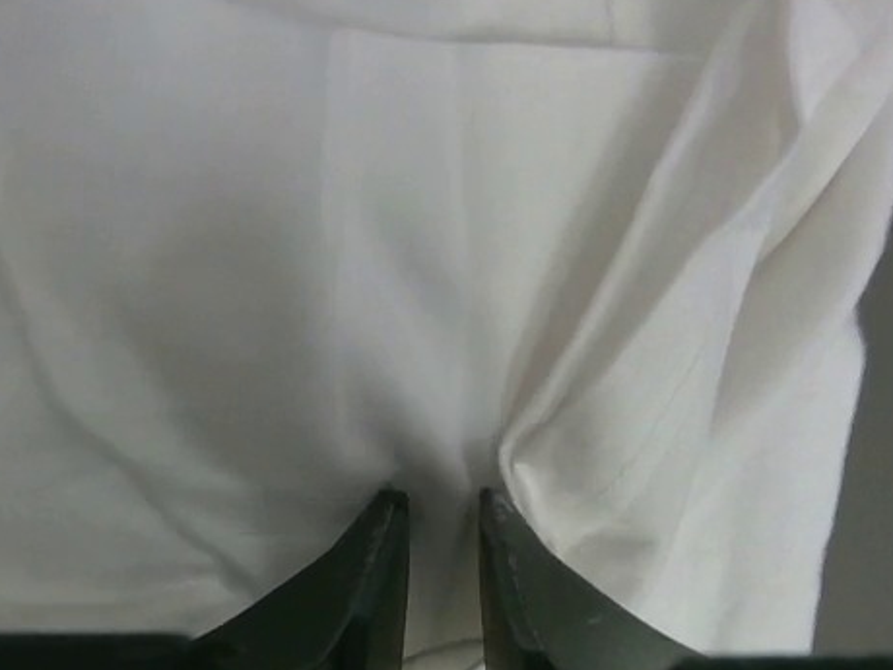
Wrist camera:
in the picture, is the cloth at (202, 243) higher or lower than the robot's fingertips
higher
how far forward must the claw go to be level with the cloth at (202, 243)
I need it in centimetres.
about 1.0cm
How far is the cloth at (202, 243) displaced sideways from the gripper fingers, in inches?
1.4in left
